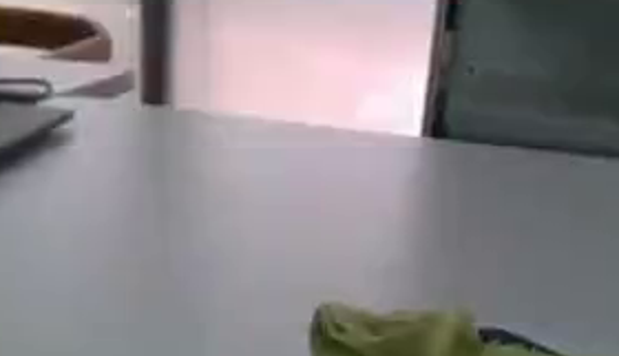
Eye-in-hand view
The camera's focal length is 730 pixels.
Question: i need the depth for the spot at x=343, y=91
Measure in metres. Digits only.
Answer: 1.791

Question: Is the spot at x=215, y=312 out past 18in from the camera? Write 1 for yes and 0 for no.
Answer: 0

